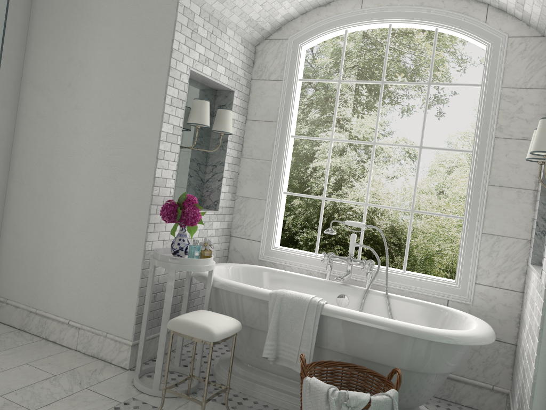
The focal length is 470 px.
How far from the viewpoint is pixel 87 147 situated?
369cm

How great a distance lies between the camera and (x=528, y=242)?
11.3 ft

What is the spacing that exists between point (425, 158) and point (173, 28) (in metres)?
6.39

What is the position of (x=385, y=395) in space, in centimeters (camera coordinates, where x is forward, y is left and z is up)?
(238, -57, -106)

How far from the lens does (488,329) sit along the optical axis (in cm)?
291

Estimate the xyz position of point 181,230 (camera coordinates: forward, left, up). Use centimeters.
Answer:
(330, 64, -32)

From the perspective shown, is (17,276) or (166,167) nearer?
(166,167)

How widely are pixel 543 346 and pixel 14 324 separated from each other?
385 centimetres

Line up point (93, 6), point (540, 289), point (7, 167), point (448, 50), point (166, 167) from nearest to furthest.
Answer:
1. point (540, 289)
2. point (166, 167)
3. point (93, 6)
4. point (7, 167)
5. point (448, 50)

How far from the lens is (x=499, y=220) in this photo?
11.6 ft

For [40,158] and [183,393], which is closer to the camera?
[183,393]

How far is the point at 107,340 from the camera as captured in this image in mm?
3499

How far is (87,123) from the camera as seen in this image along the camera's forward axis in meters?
3.71

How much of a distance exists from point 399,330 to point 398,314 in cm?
82

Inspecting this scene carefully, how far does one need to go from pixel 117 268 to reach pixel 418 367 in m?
2.18

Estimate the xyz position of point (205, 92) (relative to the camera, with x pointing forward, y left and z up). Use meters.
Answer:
(4.16, 0.59, 0.81)

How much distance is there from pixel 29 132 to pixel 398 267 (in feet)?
22.3

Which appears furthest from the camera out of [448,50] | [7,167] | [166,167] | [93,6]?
[448,50]

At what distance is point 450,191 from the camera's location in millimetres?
8488

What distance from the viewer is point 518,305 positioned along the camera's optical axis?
11.3ft

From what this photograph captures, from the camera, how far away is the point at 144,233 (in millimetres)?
3414

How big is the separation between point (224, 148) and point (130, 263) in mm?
1348
